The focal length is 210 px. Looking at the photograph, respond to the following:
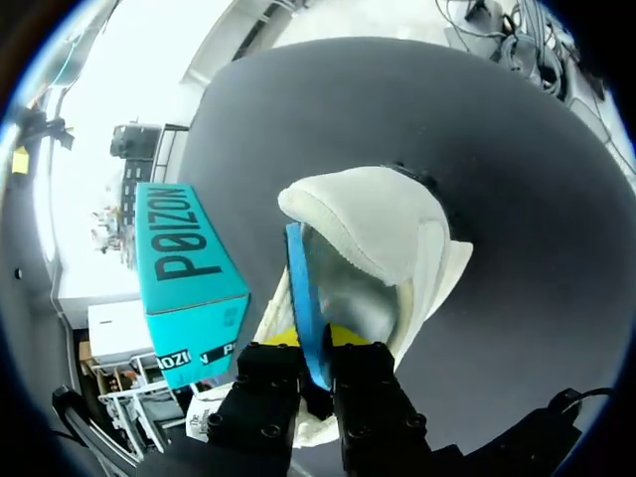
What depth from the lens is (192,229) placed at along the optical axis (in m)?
0.337

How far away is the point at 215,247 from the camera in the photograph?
32.8cm

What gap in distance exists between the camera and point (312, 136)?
0.686 feet

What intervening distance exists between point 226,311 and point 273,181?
0.192m

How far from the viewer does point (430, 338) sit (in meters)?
0.140

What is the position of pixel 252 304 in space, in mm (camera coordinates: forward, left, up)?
(290, 96, -90)

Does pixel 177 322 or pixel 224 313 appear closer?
pixel 177 322

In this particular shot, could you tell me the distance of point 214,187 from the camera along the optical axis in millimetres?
372

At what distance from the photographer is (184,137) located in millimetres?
2149

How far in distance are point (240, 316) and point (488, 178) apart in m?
0.352

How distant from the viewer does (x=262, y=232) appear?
0.267m

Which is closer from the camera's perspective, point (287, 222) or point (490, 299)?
point (490, 299)

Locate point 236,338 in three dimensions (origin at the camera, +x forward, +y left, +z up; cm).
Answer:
(33.1, 14.8, -17.1)

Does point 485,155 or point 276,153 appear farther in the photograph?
point 276,153

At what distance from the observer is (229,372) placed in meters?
0.384

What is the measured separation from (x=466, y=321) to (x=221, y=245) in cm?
36.2

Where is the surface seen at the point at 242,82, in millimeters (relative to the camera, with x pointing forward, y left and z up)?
(323, 157, 336)

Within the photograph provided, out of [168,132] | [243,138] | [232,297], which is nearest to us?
[232,297]

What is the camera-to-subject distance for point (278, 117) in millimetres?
246

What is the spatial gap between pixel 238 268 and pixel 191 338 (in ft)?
0.442

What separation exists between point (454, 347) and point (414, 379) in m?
0.049

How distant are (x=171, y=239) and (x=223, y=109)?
313 millimetres

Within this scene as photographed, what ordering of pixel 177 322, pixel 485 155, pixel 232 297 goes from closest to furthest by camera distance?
pixel 485 155 < pixel 177 322 < pixel 232 297
